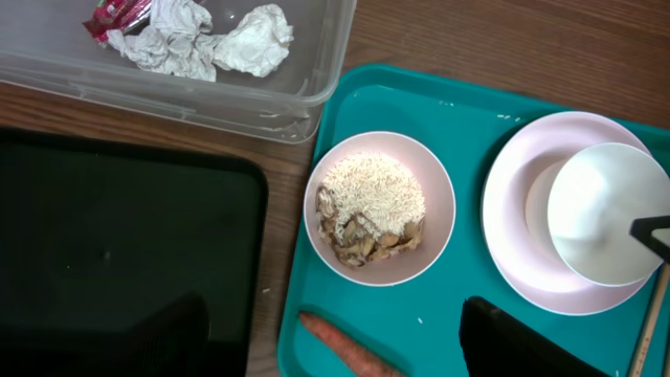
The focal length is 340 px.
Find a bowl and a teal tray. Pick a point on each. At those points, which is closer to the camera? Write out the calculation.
Bowl: at (396, 270), depth ≈ 27.7 cm
Teal tray: at (436, 109), depth ≈ 32.0 cm
Comparison: 27.7 < 32.0
Answer: bowl
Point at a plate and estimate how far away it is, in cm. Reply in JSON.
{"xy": [563, 132], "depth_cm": 32.5}
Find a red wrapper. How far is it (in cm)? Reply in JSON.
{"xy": [117, 16], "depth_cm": 25.1}
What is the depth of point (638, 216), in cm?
31.4
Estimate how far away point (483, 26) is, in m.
0.330
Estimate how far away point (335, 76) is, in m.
0.205
